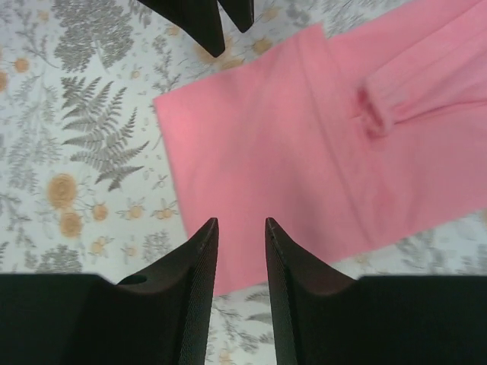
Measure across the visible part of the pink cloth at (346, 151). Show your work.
Actual span ≈ 22.6 cm
Edge pixels: (311, 27), (374, 248)
Span in pixels = √((374 − 311)² + (248 − 27)²) = 230 px
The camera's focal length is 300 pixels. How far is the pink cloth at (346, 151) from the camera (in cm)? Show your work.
Depth = focal length × actual span ÷ span in pixels = 300 × 22.6 ÷ 230 = 29.5 cm
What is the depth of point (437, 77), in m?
0.268
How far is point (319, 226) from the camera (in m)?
0.283
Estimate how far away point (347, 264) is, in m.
0.277
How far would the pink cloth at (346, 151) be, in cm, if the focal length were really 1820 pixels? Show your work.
Depth = focal length × actual span ÷ span in pixels = 1820 × 22.6 ÷ 230 = 178.8 cm
